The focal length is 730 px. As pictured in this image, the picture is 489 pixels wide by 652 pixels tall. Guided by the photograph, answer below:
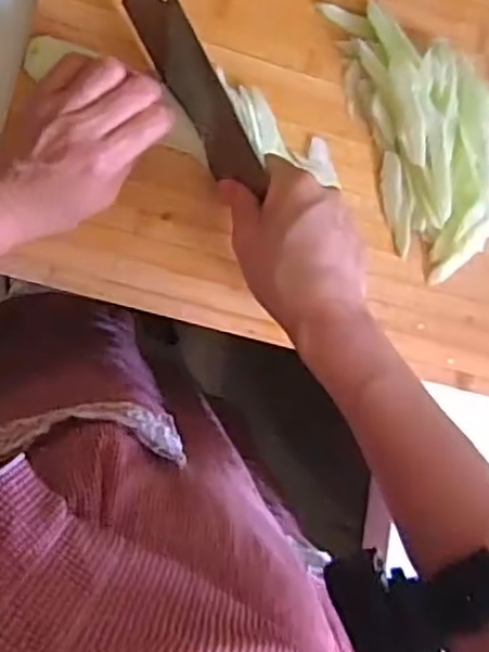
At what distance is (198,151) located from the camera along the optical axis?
51.1cm

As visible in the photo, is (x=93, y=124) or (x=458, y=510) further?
(x=93, y=124)

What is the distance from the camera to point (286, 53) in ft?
1.714

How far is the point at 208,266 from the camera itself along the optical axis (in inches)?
21.22

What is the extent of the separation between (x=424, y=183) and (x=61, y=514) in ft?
1.190

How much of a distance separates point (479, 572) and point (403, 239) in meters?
0.259

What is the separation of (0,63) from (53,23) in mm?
51

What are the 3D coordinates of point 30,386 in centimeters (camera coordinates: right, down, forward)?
(-14.9, 4.0, 50.6)

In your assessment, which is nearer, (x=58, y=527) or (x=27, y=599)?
(x=27, y=599)

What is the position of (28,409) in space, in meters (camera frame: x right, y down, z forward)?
(-0.141, 0.052, 0.475)

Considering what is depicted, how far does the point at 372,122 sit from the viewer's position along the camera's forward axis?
1.776 feet

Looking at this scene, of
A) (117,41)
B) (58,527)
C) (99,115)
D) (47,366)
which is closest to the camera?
(58,527)

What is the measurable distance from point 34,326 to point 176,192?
0.215 m

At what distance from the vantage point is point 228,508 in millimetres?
460

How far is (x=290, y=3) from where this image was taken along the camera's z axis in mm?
514

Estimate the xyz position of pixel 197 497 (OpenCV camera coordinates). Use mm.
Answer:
(-29, 97, 447)

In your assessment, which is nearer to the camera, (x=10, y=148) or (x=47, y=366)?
(x=10, y=148)

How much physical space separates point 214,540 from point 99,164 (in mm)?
223

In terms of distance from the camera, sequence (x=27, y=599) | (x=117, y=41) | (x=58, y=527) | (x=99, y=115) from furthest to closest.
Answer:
1. (x=117, y=41)
2. (x=99, y=115)
3. (x=58, y=527)
4. (x=27, y=599)

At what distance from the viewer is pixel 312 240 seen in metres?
0.430

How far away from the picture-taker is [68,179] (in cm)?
43.6

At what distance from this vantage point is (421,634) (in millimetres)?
393

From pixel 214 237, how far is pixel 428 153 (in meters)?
0.167
